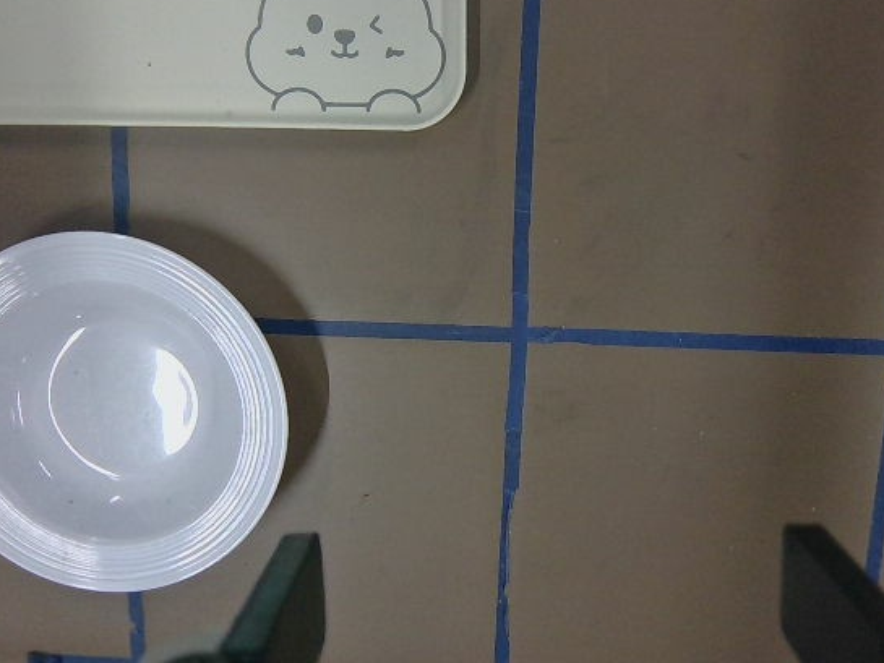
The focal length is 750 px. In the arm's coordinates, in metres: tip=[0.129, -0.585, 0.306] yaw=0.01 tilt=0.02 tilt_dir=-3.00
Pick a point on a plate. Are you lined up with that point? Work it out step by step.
Plate: pixel (115, 414)
Going straight down, the gripper lands at: (524, 319)
Gap right in the image: about -0.260 m
Gap up in the image: about -0.057 m
Image right, in the arm's axes = (cos(yaw), sin(yaw)) = (cos(0.01), sin(0.01)) = (1.000, 0.010)
Image up, in the arm's axes = (-sin(yaw), cos(yaw)) = (-0.010, 1.000)
Move = gap right * image right + gap up * image up = -0.260 * (1.000, 0.010) + (-0.057) * (-0.010, 1.000) = (-0.259, -0.060) m
Goal = tip + move = (0.129, -0.585) + (-0.259, -0.060) = (-0.130, -0.645) m
Length of the move = sqrt((-0.259)^2 + (-0.060)^2) = 0.266 m
Lined up (within 0.02 m)? 0.266 >= 0.02, so no
